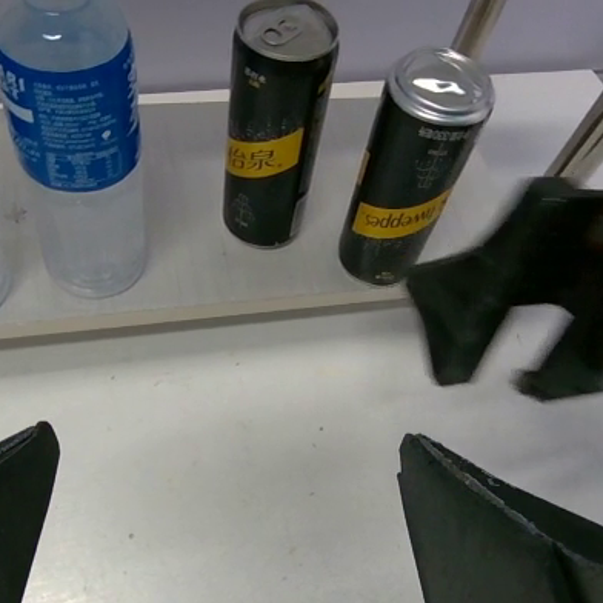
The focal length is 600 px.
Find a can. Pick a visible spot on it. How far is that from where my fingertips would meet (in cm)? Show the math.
Where the fingertips would meet: at (226, 444), depth ≈ 14.9 cm
Can: at (285, 42), depth ≈ 30.3 cm
Forward = object depth - fingertip depth = 30.3 - 14.9 = 15.4 cm
Right of the fingertips ≈ 2.4 cm
Down from the fingertips ≈ -18.5 cm
Straight-line distance = sqrt(forward^2 + right^2 + down^2) = sqrt(15.4^2 + 2.4^2 + (-18.5)^2) = 24.2 cm
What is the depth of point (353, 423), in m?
0.441
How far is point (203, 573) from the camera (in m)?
0.379
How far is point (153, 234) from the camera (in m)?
0.420
